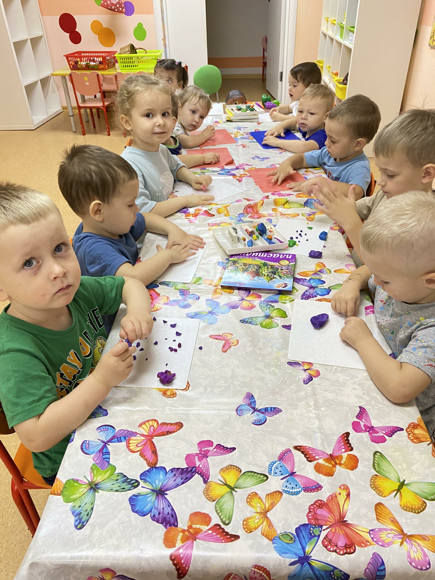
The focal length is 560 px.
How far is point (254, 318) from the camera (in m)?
1.19
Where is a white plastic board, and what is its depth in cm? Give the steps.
Location: (326, 336)
Edge pixels: (291, 329), (390, 349)
Apparent size = √((390 - 291)² + (349 - 329)²) = 101 px
Actual size ≈ 20.3 cm
Depth = focal length · actual size / apparent size = 560 · 20.3 / 101 = 112.6 cm
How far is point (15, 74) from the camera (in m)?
4.19
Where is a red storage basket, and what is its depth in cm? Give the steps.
Location: (91, 60)
Edge pixels: (66, 60), (115, 59)
Apparent size = √((115 - 66)² + (60 - 59)²) = 49 px
Actual size ≈ 34.1 cm
Depth = focal length · actual size / apparent size = 560 · 34.1 / 49 = 389.7 cm
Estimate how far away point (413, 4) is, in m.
2.97
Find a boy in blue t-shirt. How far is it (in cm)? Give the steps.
Location: (339, 148)
Edge pixels: (301, 191), (376, 105)
Apparent size = √((376 - 301)² + (191 - 105)²) = 114 px
Actual size ≈ 36.2 cm
Depth = focal length · actual size / apparent size = 560 · 36.2 / 114 = 177.8 cm
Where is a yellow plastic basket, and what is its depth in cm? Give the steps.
Location: (138, 61)
Edge pixels: (118, 64), (160, 57)
Apparent size = √((160 - 118)² + (64 - 57)²) = 43 px
Actual size ≈ 29.8 cm
Depth = focal length · actual size / apparent size = 560 · 29.8 / 43 = 388.1 cm
